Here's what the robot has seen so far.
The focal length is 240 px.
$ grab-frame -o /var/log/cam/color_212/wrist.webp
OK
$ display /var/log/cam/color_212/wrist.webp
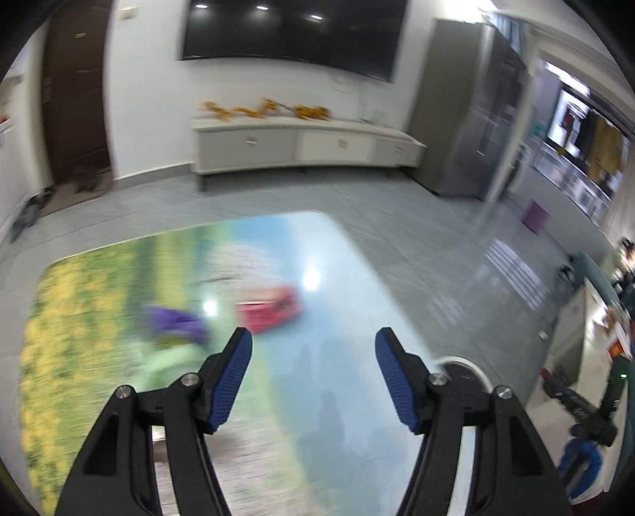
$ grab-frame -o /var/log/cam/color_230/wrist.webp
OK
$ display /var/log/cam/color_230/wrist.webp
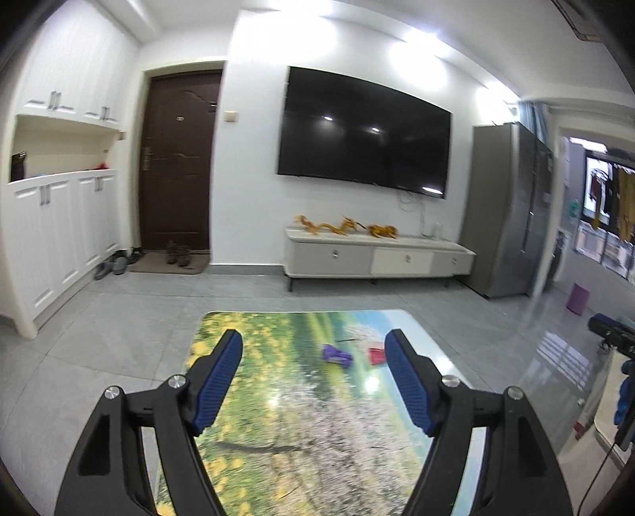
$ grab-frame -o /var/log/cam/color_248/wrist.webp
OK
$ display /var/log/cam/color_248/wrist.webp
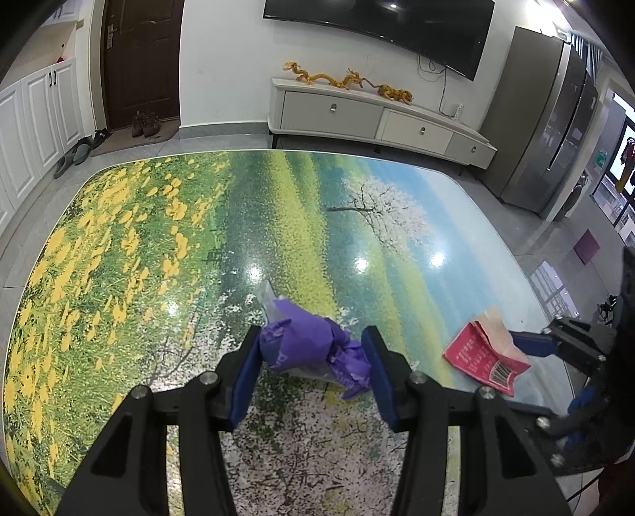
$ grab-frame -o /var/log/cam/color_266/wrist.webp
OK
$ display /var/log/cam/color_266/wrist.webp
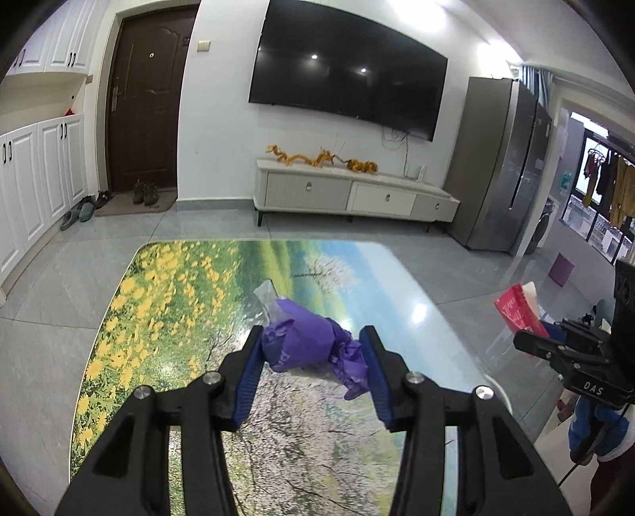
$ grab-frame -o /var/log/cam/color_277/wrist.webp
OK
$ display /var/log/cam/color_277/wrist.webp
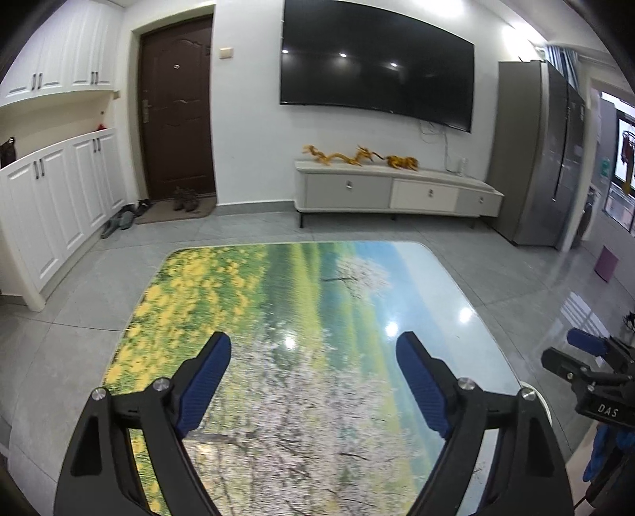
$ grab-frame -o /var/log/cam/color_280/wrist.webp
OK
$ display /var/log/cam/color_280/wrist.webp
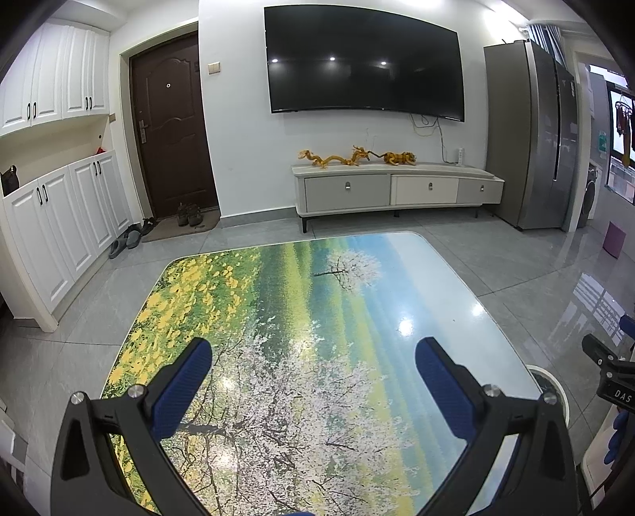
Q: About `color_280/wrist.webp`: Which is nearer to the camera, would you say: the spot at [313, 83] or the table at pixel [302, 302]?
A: table at pixel [302, 302]
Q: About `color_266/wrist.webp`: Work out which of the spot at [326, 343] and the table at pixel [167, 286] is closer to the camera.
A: spot at [326, 343]
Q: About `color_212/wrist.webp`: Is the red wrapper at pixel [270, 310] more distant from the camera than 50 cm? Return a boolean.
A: false
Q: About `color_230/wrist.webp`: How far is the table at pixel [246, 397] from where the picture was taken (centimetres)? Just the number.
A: 36.9
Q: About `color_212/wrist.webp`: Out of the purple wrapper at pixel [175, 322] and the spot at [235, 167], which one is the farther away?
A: spot at [235, 167]
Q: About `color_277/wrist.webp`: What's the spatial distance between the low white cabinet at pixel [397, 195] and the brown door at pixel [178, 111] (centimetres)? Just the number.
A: 212.3
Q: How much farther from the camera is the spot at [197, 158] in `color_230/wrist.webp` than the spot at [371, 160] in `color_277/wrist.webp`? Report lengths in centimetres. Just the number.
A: 44.6
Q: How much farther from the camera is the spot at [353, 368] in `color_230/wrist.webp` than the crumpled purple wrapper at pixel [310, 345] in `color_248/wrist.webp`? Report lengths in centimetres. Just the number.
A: 37.0
